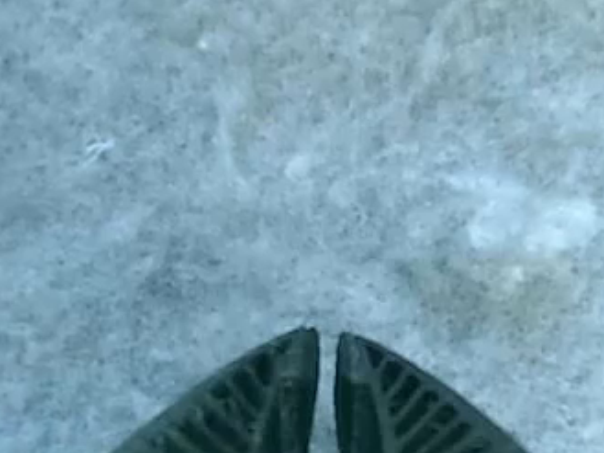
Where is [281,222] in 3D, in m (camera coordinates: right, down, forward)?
(-0.003, -0.001, 0.142)

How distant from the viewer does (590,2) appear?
13.9cm

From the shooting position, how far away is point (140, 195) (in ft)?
0.483

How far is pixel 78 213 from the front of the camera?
14.8 cm

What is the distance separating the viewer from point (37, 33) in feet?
0.505

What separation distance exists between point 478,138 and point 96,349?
7.4cm

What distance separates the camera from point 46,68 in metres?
0.153

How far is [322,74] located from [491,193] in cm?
3.6

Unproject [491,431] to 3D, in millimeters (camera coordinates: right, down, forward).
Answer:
(23, 25, 101)

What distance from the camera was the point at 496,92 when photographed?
13.9 centimetres

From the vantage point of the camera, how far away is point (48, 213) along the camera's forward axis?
149 millimetres

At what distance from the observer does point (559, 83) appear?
138 mm

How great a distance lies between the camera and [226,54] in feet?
0.485

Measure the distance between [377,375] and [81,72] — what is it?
79 millimetres

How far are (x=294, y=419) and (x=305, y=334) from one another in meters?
0.016

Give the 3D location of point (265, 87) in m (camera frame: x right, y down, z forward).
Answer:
(-0.006, -0.025, 0.146)

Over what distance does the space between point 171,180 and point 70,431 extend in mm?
45

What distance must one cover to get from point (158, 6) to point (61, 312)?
0.185ft
